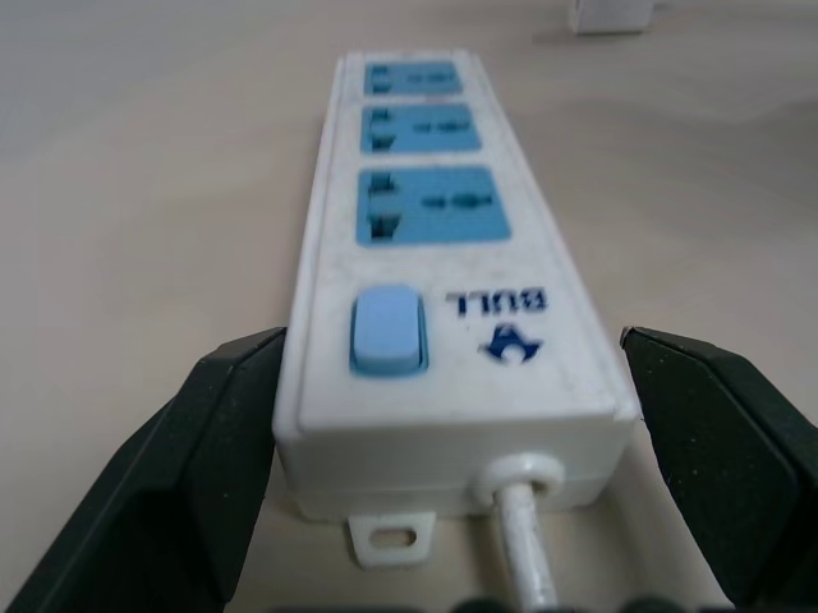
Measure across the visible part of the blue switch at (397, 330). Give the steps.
Physical span ≈ 1.2 cm
Edges: (352, 330), (423, 330)
Span in pixels = 423 − 352 = 71 px
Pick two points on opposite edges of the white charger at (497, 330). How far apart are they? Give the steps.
Physical span ≈ 6.0 cm
Edges: (295, 295), (612, 350)
Span in pixels = √((612 − 295)² + (350 − 295)²) = 322 px
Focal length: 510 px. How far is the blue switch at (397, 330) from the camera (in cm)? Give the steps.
Depth = focal length × physical span / span in pixels = 510 × 1.2 / 71 = 8.6 cm
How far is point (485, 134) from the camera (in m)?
0.149
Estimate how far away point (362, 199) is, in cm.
12.4
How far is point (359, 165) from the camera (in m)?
0.136
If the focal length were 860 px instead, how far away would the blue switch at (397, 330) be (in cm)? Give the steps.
Depth = focal length × physical span / span in pixels = 860 × 1.2 / 71 = 14.5 cm
